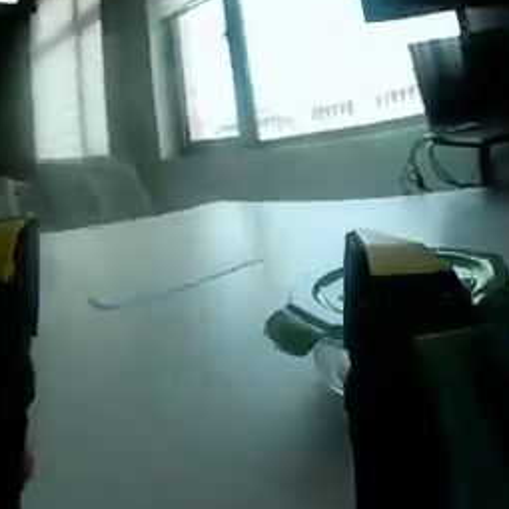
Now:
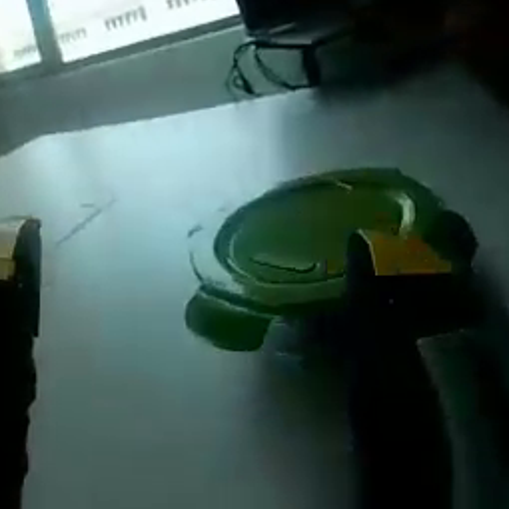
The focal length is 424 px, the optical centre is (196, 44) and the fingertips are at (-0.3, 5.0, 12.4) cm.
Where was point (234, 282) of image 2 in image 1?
[321, 310]
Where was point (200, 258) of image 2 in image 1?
[297, 292]
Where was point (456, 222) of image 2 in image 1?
out of view
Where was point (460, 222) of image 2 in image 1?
out of view
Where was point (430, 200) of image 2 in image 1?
[504, 277]
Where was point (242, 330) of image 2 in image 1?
[306, 343]
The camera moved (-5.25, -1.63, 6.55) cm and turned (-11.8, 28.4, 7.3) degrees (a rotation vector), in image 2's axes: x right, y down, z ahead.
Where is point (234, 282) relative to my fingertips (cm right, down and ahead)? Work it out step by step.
Match in image 1: (321, 310)
Lens distortion: too large to triangulate
Depth: about 21.0 cm
Right of the camera: about 2.1 cm
Down from the camera: about 13.4 cm
From the fingertips = (right, down, depth) - fingertips = (2.1, 13.4, 21.0) - (-0.3, 5.0, 12.4) = (2.4, 8.4, 8.6) cm
Between the fingers? no
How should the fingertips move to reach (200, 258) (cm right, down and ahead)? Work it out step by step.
Match in image 1: (297, 292)
Lens distortion: too large to triangulate
Depth: about 24.5 cm
Right of the camera: about 0.3 cm
Down from the camera: about 13.6 cm
From the fingertips = (right, down, depth) - fingertips = (0.3, 13.6, 24.5) - (-0.3, 5.0, 12.4) = (0.6, 8.6, 12.1) cm
Between the fingers? no
